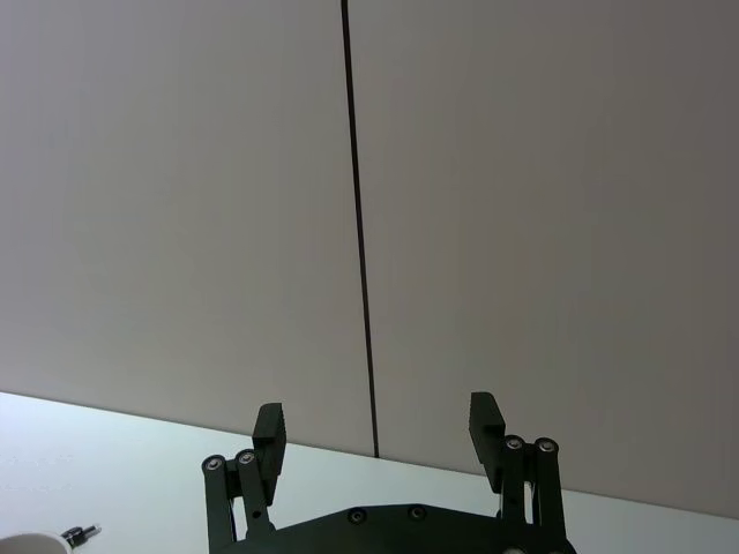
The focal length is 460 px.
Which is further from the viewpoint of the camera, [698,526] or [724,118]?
[698,526]

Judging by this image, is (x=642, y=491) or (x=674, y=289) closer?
(x=674, y=289)

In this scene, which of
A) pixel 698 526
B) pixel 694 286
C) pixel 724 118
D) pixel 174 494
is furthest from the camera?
pixel 174 494

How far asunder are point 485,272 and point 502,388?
0.362 feet

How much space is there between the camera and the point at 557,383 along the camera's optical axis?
1.173 feet

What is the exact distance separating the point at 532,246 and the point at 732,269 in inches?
4.61

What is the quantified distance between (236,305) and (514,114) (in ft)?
0.925

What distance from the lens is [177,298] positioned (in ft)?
1.425

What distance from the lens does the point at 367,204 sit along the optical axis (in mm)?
330

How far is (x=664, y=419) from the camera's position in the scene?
34.4 centimetres

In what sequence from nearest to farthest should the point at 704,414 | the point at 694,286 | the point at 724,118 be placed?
the point at 724,118 → the point at 694,286 → the point at 704,414

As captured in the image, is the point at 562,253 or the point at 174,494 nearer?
the point at 562,253

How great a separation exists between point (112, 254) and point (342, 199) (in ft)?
0.806

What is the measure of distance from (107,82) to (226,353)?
25.7 cm

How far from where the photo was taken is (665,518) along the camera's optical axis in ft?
1.274

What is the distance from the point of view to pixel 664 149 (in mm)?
255

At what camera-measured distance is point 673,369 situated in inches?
12.62

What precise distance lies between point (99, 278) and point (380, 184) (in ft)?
1.029

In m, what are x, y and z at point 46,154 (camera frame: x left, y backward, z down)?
(0.278, -0.392, -0.108)

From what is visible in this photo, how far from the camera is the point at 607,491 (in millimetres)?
398

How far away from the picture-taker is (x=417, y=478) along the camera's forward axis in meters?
0.441

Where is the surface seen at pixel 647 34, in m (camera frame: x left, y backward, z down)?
(-0.145, -0.232, -0.125)

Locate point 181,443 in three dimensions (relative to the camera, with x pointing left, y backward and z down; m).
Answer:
(0.201, -0.494, 0.182)
